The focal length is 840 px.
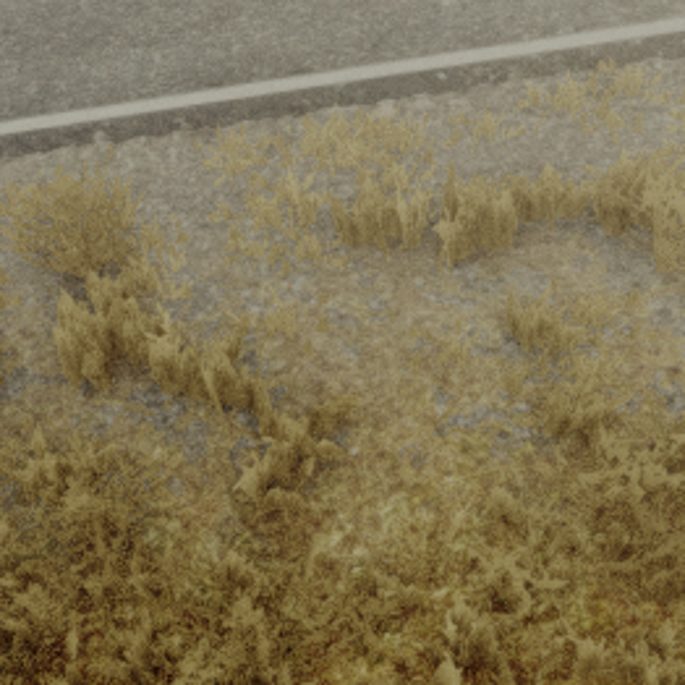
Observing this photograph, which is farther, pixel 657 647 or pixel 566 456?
pixel 566 456

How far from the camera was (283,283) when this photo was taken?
5.08 metres

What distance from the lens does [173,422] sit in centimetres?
427

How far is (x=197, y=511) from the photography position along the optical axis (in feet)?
12.9

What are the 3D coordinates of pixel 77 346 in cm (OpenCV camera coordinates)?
(-144, 3, 436)

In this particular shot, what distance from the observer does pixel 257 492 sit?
12.5 feet

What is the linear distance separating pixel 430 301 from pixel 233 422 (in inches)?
54.2

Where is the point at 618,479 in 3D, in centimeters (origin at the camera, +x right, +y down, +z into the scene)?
(116, 62, 384)

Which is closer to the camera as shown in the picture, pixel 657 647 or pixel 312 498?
pixel 657 647

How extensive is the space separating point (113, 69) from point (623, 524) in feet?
17.8

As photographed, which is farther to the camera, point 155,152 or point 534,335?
point 155,152

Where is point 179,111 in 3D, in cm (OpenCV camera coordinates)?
(-130, -176, 651)

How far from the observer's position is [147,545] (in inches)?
150

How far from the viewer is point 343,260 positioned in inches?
202

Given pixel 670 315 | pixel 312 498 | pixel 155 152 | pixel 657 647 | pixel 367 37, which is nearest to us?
pixel 657 647

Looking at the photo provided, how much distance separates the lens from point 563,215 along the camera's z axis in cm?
547

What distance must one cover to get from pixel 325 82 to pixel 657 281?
3001 mm

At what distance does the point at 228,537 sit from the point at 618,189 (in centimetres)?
298

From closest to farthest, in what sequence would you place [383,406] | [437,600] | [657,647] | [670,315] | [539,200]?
[657,647] → [437,600] → [383,406] → [670,315] → [539,200]

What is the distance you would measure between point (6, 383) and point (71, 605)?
1.50m

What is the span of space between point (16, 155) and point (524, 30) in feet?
13.4

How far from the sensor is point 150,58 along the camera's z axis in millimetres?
7060

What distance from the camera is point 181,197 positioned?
584cm
